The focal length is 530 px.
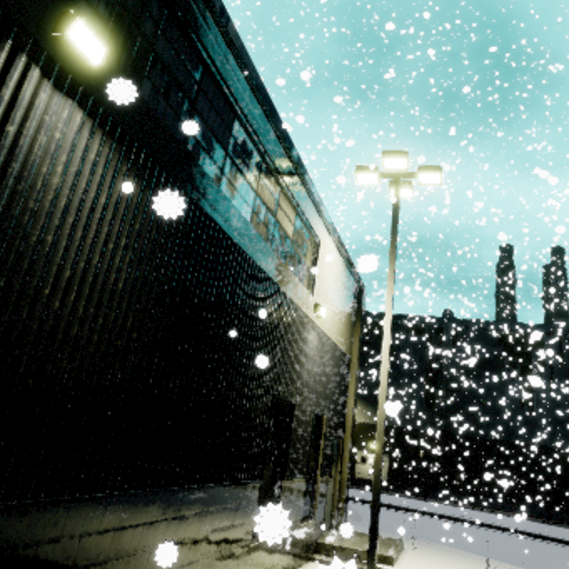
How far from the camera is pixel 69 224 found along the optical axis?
4.89m

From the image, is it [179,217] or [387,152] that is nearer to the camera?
[179,217]

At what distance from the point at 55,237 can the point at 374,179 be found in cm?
1171

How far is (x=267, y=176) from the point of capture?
10091mm

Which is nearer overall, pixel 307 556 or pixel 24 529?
pixel 24 529

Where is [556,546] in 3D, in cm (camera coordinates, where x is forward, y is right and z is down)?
(2567, 1220, 1136)

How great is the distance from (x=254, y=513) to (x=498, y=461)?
46491 mm

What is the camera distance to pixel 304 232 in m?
12.8

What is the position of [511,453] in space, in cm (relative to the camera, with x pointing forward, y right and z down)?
(5062, 2056, 1463)

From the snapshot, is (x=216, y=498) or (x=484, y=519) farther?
(x=484, y=519)

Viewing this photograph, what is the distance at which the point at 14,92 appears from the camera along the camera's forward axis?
4106mm

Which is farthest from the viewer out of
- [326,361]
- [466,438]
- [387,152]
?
[466,438]

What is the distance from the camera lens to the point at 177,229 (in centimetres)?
675

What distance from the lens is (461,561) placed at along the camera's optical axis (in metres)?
16.5

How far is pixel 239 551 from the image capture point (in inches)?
383

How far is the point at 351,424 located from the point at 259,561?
25.7ft

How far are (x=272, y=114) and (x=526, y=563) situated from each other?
1835 cm

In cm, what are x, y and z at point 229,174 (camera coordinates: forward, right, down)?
(842, -88, -182)

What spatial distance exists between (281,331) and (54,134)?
7130 millimetres

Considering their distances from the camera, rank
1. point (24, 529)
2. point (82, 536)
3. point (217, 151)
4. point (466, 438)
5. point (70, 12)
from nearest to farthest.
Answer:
point (70, 12) → point (24, 529) → point (82, 536) → point (217, 151) → point (466, 438)

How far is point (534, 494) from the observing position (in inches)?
1941

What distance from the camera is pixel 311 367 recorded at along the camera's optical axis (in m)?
13.5

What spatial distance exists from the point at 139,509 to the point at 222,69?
578cm
